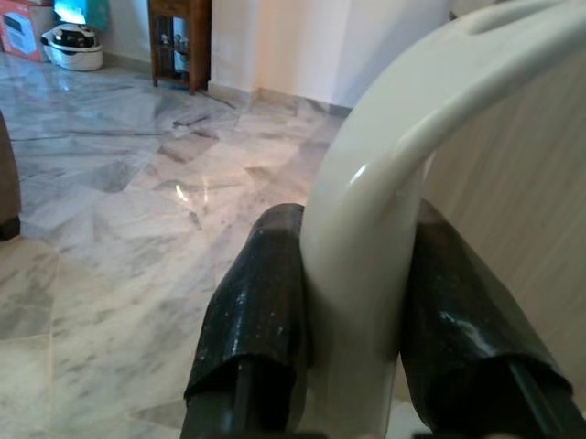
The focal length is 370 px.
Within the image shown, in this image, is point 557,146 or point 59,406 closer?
point 557,146

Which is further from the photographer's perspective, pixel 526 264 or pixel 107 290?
pixel 107 290

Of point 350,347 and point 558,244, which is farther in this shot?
point 558,244

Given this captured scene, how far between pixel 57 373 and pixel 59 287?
288 millimetres

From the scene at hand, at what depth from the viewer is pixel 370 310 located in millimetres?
67

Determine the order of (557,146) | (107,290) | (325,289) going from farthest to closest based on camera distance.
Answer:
(107,290)
(557,146)
(325,289)

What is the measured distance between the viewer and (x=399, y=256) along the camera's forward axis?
6.2 centimetres

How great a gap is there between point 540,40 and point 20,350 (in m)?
1.153

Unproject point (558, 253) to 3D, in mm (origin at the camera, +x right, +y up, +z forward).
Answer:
(448, -65, 619)

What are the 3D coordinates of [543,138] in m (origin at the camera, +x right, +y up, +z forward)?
(0.370, 0.112, 0.543)

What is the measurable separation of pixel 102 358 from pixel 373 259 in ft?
3.406

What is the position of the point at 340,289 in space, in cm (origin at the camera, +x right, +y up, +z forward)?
(0.9, -1.3, 6.4)

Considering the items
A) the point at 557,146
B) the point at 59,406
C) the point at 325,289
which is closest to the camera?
the point at 325,289

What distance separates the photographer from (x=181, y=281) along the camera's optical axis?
1160mm

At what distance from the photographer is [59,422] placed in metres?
0.802

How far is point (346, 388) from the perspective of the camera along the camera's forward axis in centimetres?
7.5

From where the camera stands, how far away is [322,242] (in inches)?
2.41

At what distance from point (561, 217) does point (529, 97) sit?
20.5cm

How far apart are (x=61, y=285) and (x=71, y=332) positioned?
18.5 centimetres

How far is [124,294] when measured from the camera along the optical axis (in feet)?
3.565

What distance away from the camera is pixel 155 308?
3.475ft

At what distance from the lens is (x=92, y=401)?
2.744 ft
